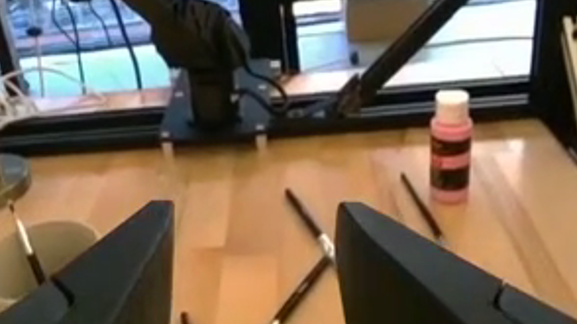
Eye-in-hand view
> From where the camera sits, does the point at (285, 189) lie nearer than the point at (287, 57)?
[A] No
[B] Yes
B
> From where the camera sits, does the point at (285, 297) lie nearer than the point at (544, 197)?
[A] Yes
[B] No
A
> From where the camera sits, does the point at (419, 266) lie nearer than the point at (458, 175)?
[A] No
[B] Yes
B
> The point at (138, 191) — depth?
[A] 279 cm
[B] 65 cm
[C] 172 cm
[D] 106 cm
B
> Not the pixel distance, the real one: how far is the point at (419, 266) from the point at (287, 57)?
[A] 240 cm
[B] 117 cm
B
